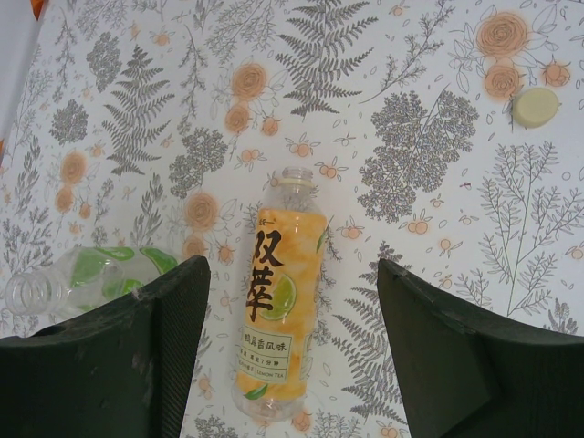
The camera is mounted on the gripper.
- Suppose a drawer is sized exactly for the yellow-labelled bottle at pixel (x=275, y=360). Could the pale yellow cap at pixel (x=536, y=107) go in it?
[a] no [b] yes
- b
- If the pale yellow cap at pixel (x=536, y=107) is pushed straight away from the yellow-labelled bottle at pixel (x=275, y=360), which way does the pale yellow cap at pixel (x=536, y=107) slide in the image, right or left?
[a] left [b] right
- b
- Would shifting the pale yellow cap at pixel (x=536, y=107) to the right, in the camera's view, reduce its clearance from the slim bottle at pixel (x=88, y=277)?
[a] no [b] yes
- a
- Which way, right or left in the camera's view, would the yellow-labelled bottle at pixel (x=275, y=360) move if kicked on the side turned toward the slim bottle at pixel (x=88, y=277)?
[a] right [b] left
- a
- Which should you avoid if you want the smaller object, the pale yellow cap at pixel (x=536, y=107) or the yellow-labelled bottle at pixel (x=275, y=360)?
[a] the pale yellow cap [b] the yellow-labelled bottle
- b
